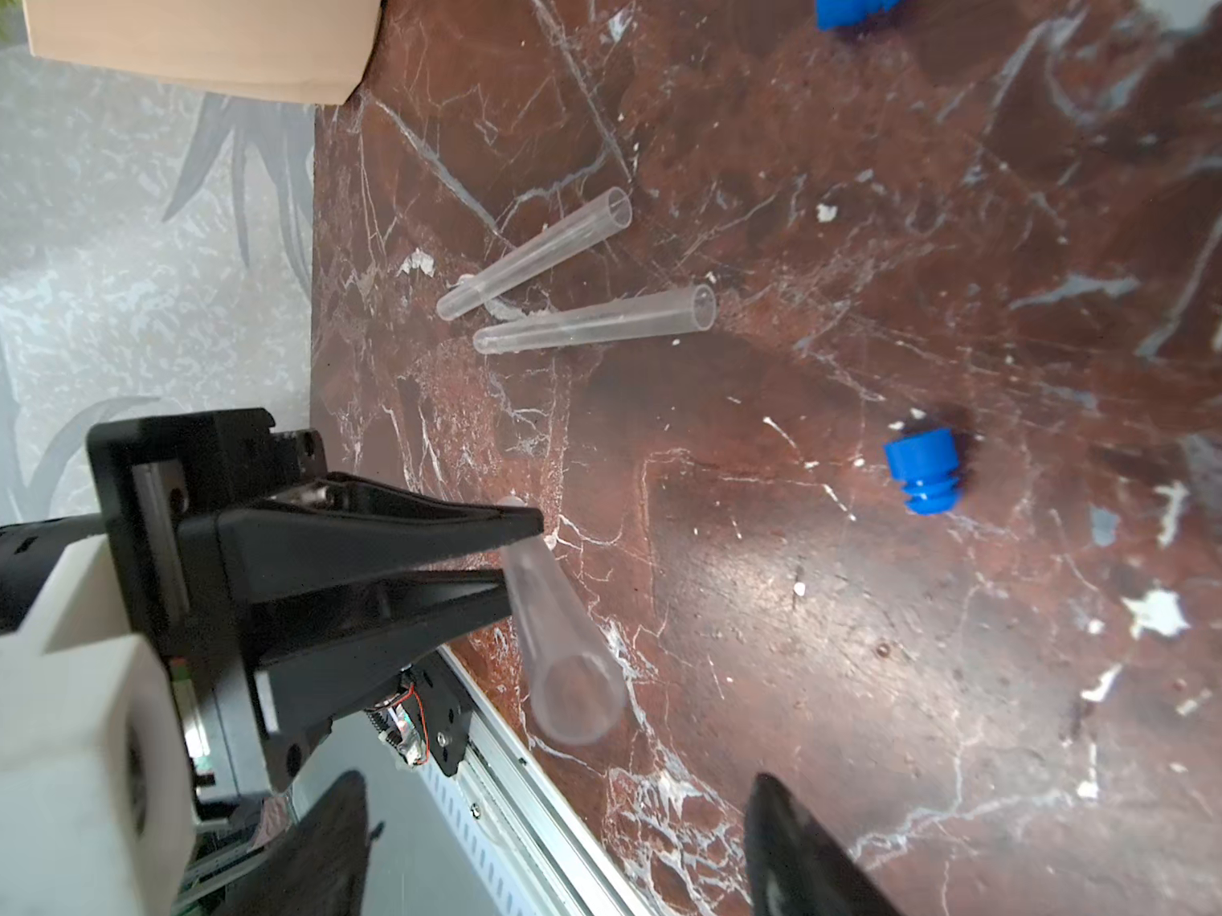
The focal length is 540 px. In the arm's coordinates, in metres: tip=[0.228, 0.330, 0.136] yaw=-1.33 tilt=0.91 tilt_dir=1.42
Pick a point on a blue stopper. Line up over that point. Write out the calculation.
Blue stopper: at (920, 456)
Going straight down, the gripper lands at: (858, 613)
Error right in the picture ≈ 0.017 m
Error up in the picture ≈ 0.051 m
Picture right, in the arm's axes = (cos(yaw), sin(yaw)) = (cos(-1.33), sin(-1.33)) = (0.238, -0.971)
Picture up, in the arm's axes = (-sin(yaw), cos(yaw)) = (0.971, 0.238)
Move = error right × picture right + error up × picture up = 0.017 × (0.238, -0.971) + 0.051 × (0.971, 0.238) = (0.054, -0.004) m
Goal = tip + move = (0.228, 0.330) + (0.054, -0.004) = (0.282, 0.326) m
Distance to move = √(0.054² + (-0.004)²) = 0.054 m
Already lined up (within 0.02 m)? 0.054 ≥ 0.02, so no
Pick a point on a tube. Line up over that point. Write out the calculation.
Tube: at (604, 215)
Going straight down, the gripper lands at: (858, 613)
Error right in the picture ≈ -0.107 m
Error up in the picture ≈ 0.134 m
Picture right, in the arm's axes = (cos(yaw), sin(yaw)) = (cos(-1.33), sin(-1.33)) = (0.238, -0.971)
Picture up, in the arm's axes = (-sin(yaw), cos(yaw)) = (0.971, 0.238)
Move = error right × picture right + error up × picture up = -0.107 × (0.238, -0.971) + 0.134 × (0.971, 0.238) = (0.105, 0.136) m
Goal = tip + move = (0.228, 0.330) + (0.105, 0.136) = (0.333, 0.466) m
Distance to move = √(0.105² + 0.136²) = 0.172 m
Already lined up (within 0.02 m)? 0.172 ≥ 0.02, so no
